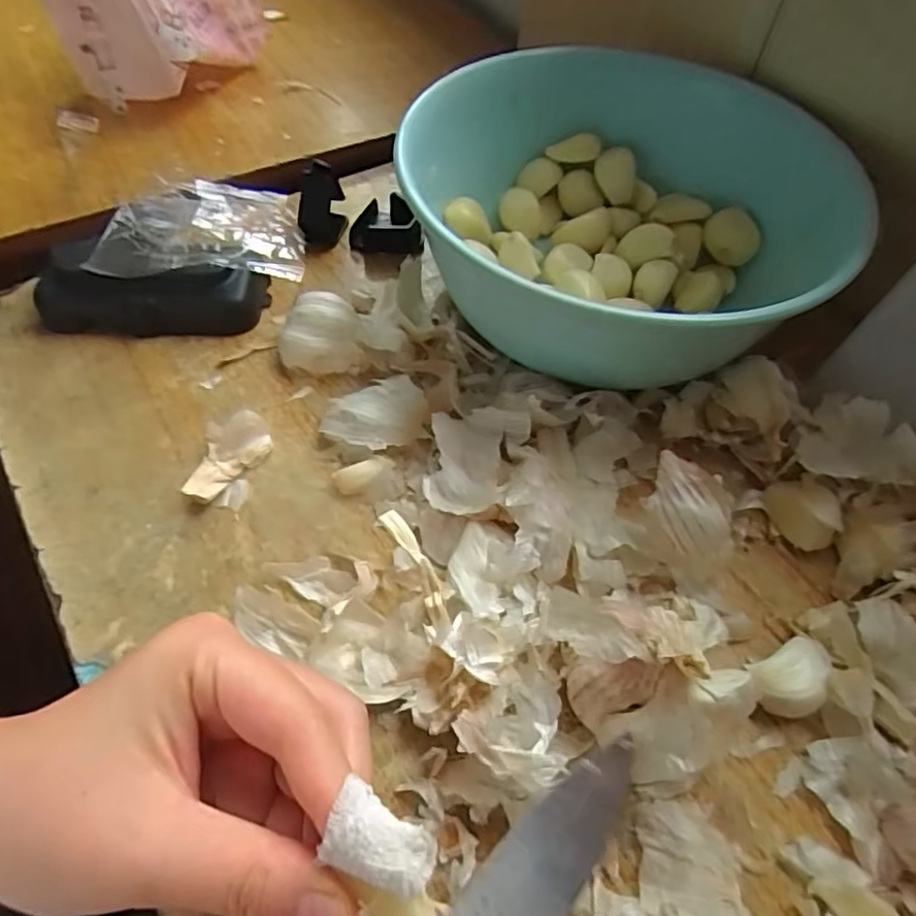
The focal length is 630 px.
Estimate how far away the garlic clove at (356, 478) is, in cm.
25.9
